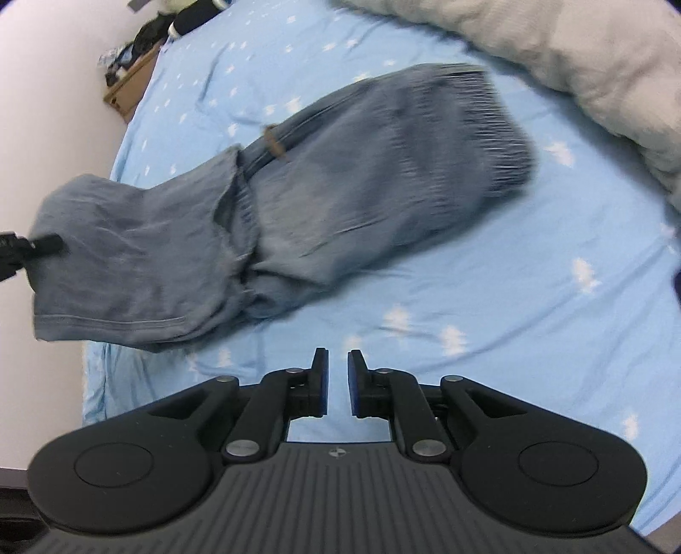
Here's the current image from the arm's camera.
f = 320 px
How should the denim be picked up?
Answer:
Pinch a fabric edge and lift gently.
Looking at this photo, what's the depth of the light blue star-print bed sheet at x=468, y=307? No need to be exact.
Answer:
27 cm
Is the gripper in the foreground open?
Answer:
Yes, its jaws are apart.
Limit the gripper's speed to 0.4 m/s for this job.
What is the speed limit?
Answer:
The gripper's speed limit is 0.4 m/s.
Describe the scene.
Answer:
A gripper with black jaws is above a bed covered with a light blue sheet that has a pale star print. A pair of grey-blue denim pants lies across the bed, with a second dark gripper at its left end. Puffy beige bedding is at the upper right.
